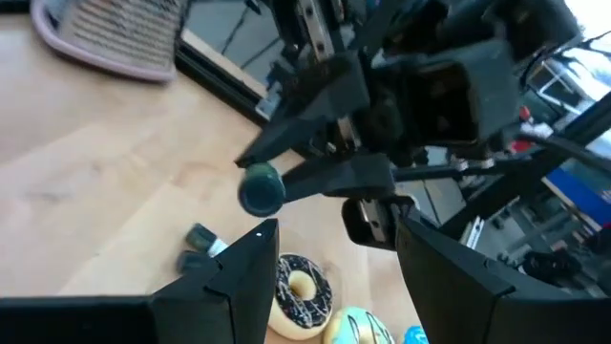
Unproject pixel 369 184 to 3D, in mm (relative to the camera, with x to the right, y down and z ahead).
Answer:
(36, 6, 178)

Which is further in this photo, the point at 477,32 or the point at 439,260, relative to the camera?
the point at 477,32

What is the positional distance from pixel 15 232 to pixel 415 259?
0.852 ft

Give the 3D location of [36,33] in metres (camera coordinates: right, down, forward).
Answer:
(-0.313, -0.163, 0.354)

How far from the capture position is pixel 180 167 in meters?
0.347

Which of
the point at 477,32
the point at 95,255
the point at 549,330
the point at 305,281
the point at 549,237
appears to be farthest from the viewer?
the point at 549,237

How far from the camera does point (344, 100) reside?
0.163 m

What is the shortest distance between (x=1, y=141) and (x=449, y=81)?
0.330 metres

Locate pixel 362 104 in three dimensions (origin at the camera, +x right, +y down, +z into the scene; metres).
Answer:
(0.029, -0.037, 0.164)

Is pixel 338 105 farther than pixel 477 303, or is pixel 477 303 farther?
pixel 338 105

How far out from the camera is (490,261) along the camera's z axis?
2.88 inches

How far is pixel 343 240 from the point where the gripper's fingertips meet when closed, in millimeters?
345

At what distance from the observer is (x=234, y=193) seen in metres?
0.372

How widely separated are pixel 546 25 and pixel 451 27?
51 millimetres

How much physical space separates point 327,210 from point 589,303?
436 mm

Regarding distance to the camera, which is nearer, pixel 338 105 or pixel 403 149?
pixel 338 105

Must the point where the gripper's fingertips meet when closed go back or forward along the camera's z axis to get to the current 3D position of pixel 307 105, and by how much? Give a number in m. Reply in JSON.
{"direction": "forward", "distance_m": 0.065}

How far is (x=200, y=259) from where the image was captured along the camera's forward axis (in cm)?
26.0

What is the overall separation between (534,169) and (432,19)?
0.414 metres

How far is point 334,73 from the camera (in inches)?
6.42

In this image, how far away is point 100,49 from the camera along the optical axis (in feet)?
1.175

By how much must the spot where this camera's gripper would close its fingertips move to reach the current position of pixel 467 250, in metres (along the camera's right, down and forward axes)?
(0.031, 0.000, -0.030)

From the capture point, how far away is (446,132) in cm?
17.1

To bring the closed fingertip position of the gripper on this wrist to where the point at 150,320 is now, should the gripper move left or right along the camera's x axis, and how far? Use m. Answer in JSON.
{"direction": "left", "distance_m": 0.029}

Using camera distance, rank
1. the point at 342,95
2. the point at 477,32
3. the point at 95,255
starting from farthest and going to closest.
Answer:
the point at 95,255, the point at 477,32, the point at 342,95

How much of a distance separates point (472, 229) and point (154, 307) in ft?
2.066

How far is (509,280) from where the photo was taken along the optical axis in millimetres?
64
